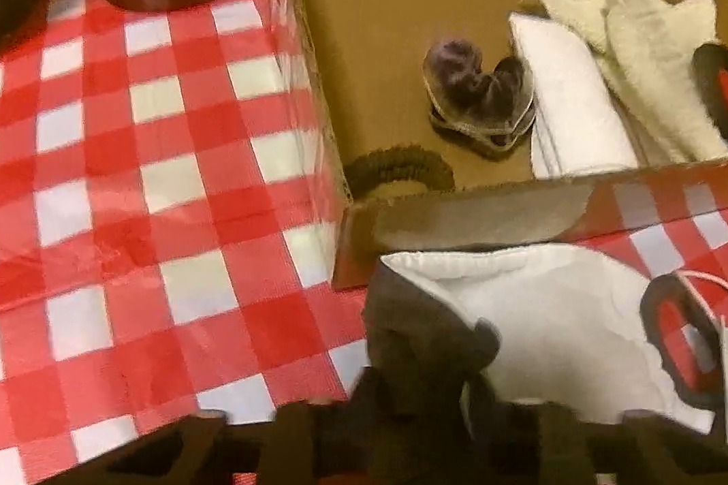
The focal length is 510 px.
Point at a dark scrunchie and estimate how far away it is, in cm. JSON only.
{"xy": [482, 98], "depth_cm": 22.2}
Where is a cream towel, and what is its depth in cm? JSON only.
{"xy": [652, 50], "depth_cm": 25.3}
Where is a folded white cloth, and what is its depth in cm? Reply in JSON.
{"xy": [571, 112], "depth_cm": 24.5}
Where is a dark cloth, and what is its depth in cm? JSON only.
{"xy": [421, 336], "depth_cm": 16.7}
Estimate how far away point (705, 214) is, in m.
0.273
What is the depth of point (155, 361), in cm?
16.9
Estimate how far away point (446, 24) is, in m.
0.286
